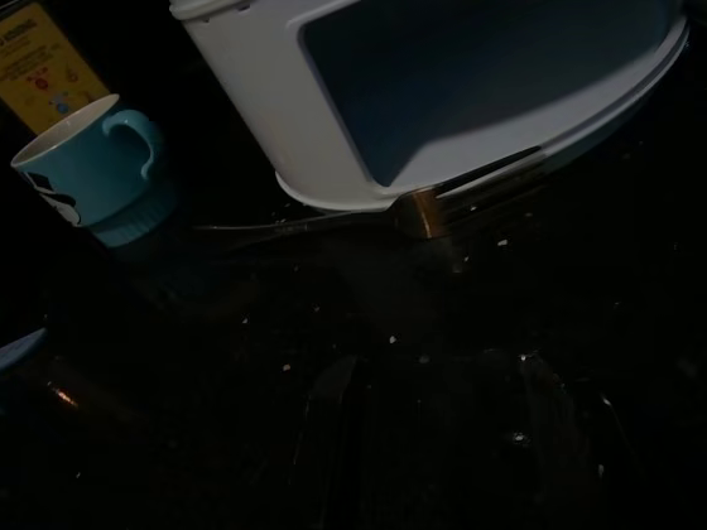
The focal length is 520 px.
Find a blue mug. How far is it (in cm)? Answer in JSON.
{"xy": [95, 165], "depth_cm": 32.7}
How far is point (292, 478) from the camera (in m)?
0.091
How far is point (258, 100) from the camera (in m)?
0.227
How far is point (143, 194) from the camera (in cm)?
35.2
